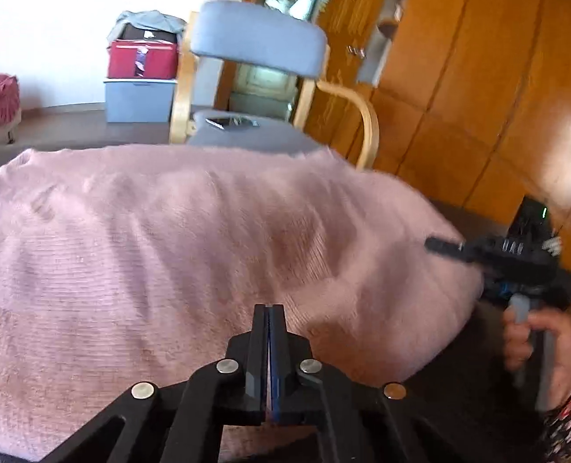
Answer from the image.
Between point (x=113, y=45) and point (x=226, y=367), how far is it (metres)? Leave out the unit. 2.02
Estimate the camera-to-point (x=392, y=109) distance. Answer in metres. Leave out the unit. 1.13
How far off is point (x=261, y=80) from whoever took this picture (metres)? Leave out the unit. 2.79
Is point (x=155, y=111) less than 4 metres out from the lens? Yep
